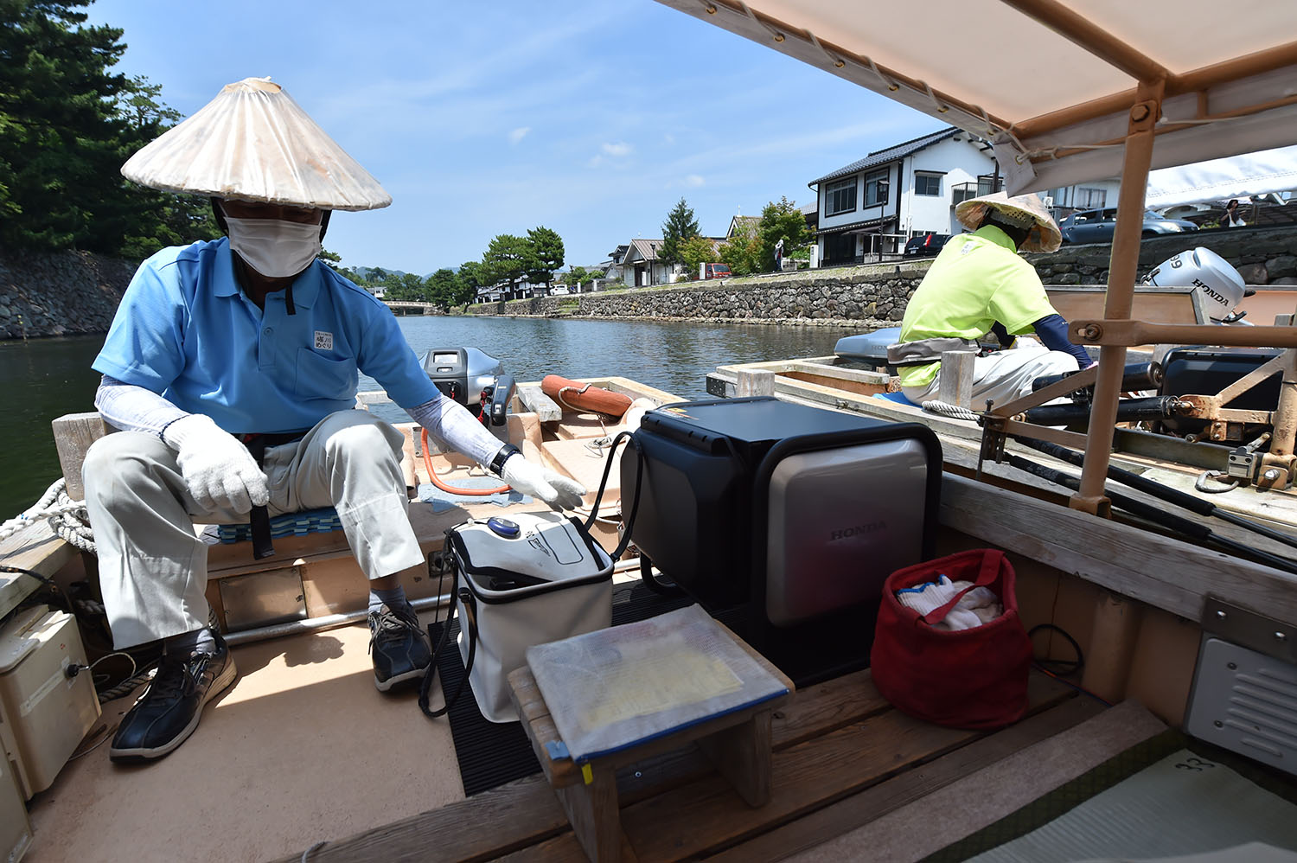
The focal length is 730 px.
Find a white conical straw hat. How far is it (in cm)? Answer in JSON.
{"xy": [257, 153], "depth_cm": 126.5}
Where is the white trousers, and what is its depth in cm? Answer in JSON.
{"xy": [170, 514], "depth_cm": 120.8}
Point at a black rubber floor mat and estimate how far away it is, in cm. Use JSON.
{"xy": [508, 738], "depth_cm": 116.5}
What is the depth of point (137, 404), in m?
1.276
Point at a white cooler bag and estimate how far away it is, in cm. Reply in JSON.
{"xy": [520, 596], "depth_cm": 112.9}
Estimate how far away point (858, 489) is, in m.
1.164
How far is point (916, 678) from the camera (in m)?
1.052
